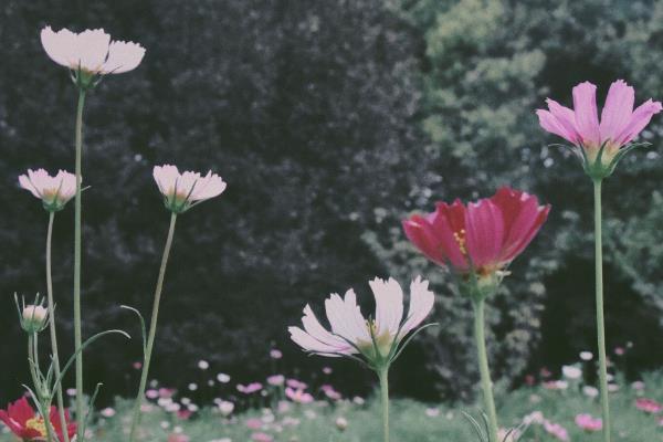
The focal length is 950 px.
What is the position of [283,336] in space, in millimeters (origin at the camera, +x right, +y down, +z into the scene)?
(-291, 698, 5727)

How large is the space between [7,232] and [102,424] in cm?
154

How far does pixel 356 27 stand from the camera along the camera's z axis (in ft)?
18.9

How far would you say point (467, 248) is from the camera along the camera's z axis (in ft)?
2.05

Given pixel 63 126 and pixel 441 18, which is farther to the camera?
pixel 441 18

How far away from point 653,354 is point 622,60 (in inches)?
84.4

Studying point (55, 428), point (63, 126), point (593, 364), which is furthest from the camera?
point (593, 364)

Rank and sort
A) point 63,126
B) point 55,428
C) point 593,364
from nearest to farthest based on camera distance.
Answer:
point 55,428
point 63,126
point 593,364

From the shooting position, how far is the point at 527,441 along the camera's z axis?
3.60 metres

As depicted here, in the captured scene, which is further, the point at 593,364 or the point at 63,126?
the point at 593,364

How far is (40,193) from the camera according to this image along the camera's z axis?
3.32 ft

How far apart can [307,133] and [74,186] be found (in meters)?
4.75

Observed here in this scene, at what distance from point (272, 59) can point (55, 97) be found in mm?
1266

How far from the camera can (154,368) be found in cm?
576

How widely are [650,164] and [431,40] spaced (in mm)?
1780

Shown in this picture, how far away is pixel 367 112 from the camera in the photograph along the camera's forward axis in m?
5.70

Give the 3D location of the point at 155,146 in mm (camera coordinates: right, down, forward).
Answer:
(-1023, -433, 5500)

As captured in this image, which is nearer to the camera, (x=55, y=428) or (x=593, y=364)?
(x=55, y=428)

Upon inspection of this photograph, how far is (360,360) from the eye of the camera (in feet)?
2.25

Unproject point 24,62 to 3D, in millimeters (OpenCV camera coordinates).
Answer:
(-1754, -907, 5418)

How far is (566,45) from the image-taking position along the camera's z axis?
280 inches

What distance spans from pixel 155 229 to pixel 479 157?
2.24 m

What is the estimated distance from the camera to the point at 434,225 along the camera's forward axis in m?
0.63
